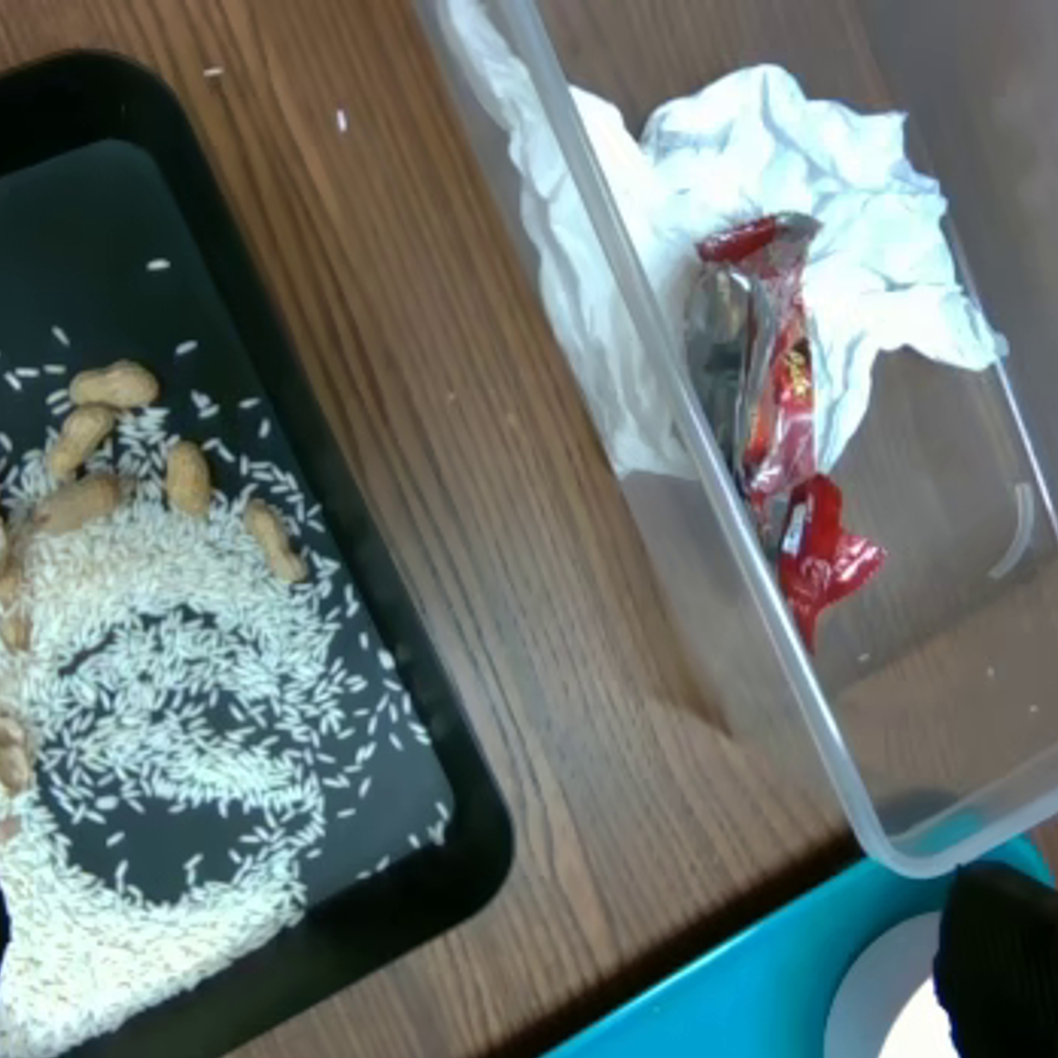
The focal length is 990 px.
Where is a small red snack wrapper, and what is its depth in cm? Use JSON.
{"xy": [752, 375], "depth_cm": 29.7}
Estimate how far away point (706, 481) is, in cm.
25.6
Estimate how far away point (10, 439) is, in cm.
29.7
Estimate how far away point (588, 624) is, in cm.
34.9
